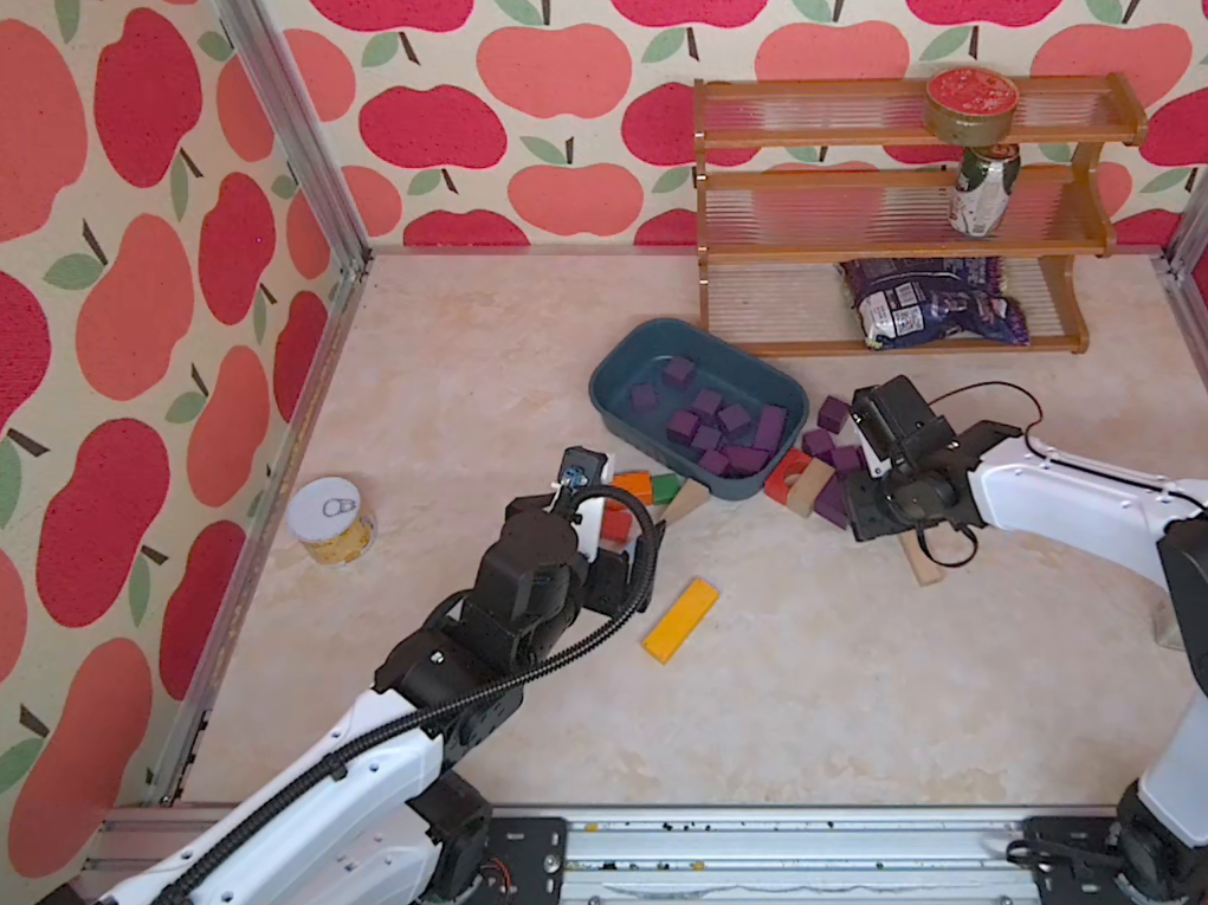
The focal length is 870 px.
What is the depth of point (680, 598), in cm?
90.5
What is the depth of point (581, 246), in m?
1.269
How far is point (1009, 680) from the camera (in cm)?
86.7
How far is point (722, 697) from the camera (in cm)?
85.2
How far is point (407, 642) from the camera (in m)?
0.616
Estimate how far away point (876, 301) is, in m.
1.096
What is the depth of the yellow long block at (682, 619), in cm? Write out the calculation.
Edge pixels: (648, 653), (715, 585)
Real size ≈ 9.5 cm
Size in the image = √((715 - 648)² + (653 - 585)²) = 95 px
Distance from the camera = focal length × real size / size in the image = 870 × 9.5 / 95 = 87.0 cm
